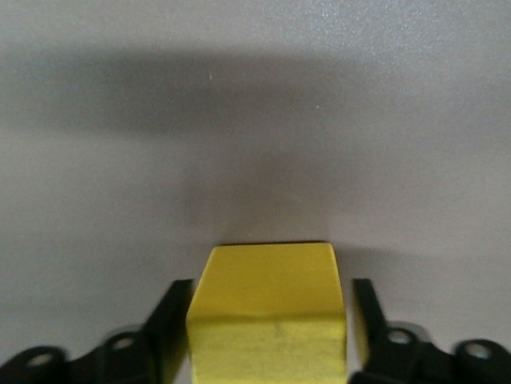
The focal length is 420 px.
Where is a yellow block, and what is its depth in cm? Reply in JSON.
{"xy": [265, 321], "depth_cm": 12.6}
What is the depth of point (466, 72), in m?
0.156
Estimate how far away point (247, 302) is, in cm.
13.2
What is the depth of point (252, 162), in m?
0.161
